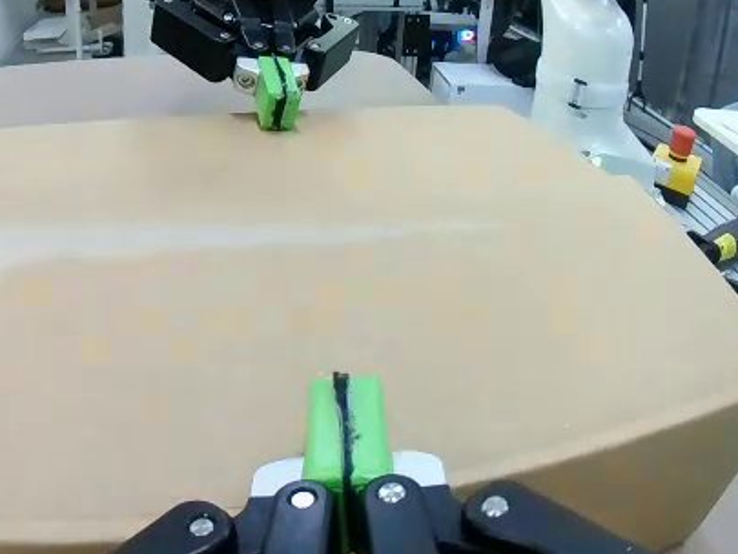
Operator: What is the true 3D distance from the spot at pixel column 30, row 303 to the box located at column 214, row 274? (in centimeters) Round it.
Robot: 6 cm.
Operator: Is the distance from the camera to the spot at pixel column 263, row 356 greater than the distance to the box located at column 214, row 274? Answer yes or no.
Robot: No.
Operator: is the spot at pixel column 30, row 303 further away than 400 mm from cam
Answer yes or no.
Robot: No.
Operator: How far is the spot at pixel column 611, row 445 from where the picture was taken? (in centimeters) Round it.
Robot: 17 cm.
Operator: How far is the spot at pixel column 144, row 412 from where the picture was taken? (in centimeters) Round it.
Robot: 17 cm.
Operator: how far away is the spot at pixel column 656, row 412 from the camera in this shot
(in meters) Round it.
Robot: 0.18 m.
